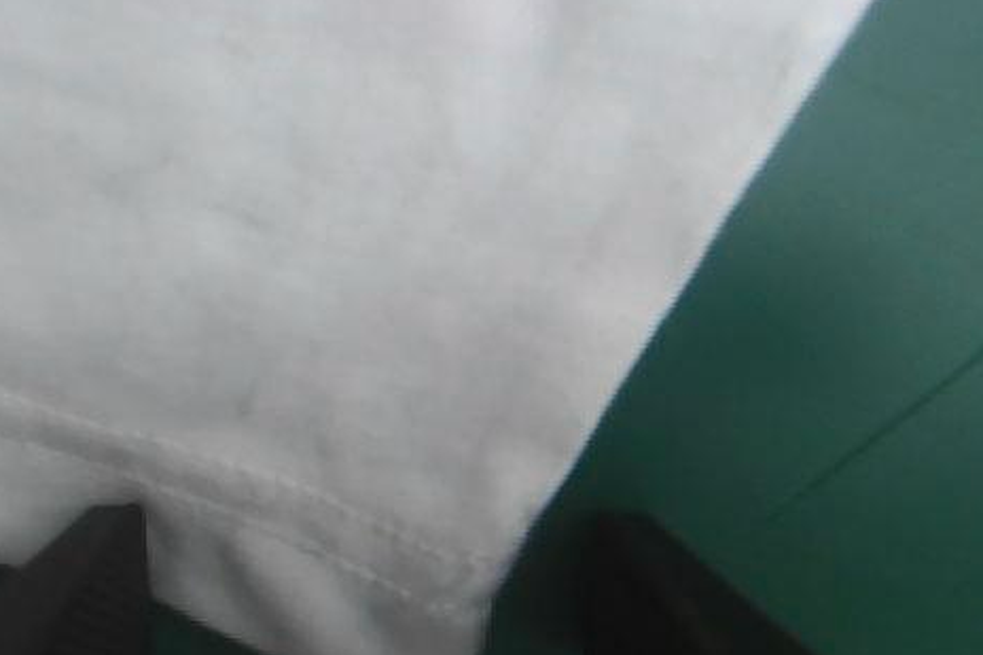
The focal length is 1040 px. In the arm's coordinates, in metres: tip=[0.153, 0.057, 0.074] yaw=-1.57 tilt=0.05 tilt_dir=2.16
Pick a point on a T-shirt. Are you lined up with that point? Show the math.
T-shirt: pixel (215, 193)
Going straight down, the gripper lands at: (369, 586)
Error right in the image ≈ -0.017 m
Error up in the image ≈ 0.047 m
Image right, in the arm's axes = (cos(yaw), sin(yaw)) = (cos(-1.57), sin(-1.57)) = (0.001, -1.000)
Image up, in the arm's axes = (-sin(yaw), cos(yaw)) = (1.000, 0.001)
Move = error right · image right + error up · image up = -0.017 · (0.001, -1.000) + 0.047 · (1.000, 0.001) = (0.047, 0.017) m
Target = tip + move = (0.153, 0.057) + (0.047, 0.017) = (0.200, 0.074) m
Distance to move = √(0.047² + 0.017²) = 0.050 m
Lined up (within 0.02 m)? 0.050 ≥ 0.02, so no
